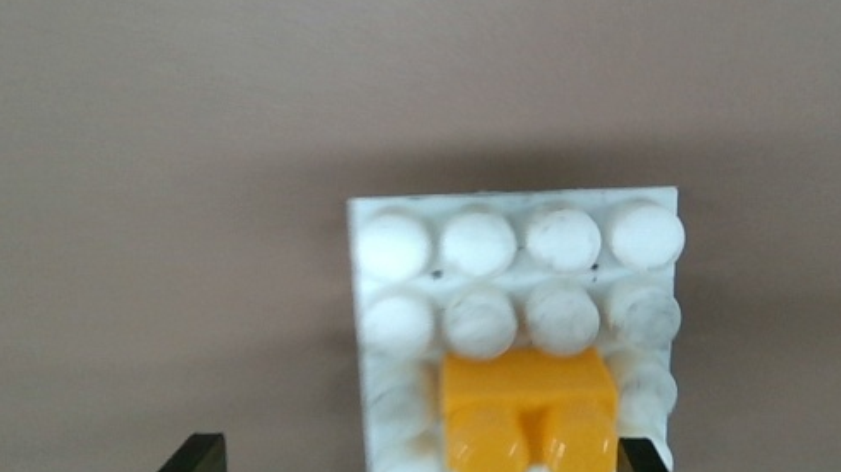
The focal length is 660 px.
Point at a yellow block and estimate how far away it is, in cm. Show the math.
Location: (522, 408)
Edges: (444, 423), (615, 417)
Span in the image = √((615 − 444)² + (423 − 417)²) = 171 px
True span ≈ 5.2 cm
Distance = focal length × true span ÷ span in the image = 660 × 5.2 ÷ 171 = 20.1 cm
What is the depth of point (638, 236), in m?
0.225
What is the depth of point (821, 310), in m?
0.280
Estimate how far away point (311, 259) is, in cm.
26.4
